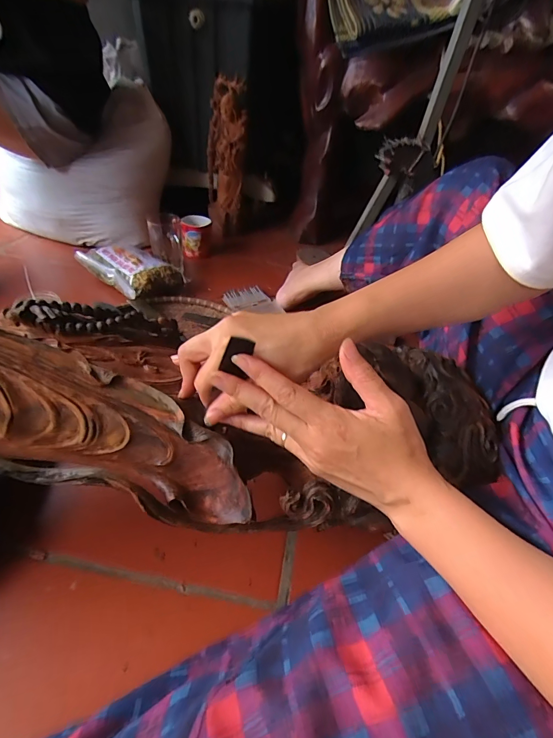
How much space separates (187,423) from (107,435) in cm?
6.7

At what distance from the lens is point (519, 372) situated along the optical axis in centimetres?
38.3

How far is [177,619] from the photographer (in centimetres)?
38.4

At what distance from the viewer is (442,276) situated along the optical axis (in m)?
0.303

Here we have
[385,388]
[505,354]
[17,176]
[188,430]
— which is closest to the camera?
[385,388]

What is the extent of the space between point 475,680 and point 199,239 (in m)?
0.933

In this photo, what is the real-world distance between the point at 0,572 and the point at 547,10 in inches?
52.07

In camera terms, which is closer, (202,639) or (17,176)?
(202,639)

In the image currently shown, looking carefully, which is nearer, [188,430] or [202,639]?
[188,430]

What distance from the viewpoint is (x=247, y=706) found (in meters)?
0.224

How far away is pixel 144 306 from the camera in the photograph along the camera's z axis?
2.515 ft

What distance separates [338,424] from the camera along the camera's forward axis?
0.261 m

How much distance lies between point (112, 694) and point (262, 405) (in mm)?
307

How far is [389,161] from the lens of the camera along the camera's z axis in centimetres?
71.4

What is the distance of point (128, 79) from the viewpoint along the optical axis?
3.204 ft

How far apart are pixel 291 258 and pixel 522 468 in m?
0.871

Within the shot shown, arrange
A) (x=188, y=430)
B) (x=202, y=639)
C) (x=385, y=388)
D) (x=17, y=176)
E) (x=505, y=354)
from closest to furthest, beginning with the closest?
1. (x=385, y=388)
2. (x=188, y=430)
3. (x=202, y=639)
4. (x=505, y=354)
5. (x=17, y=176)

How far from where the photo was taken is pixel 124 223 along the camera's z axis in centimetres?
96.5

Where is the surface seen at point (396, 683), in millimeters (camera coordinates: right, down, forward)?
(71, 185, 219)

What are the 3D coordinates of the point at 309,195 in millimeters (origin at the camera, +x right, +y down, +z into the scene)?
(93, -490, 1049)

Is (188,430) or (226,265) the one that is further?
(226,265)

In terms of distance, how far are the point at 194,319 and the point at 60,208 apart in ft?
1.617

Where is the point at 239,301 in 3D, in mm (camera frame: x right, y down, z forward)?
(-83, -151, 835)
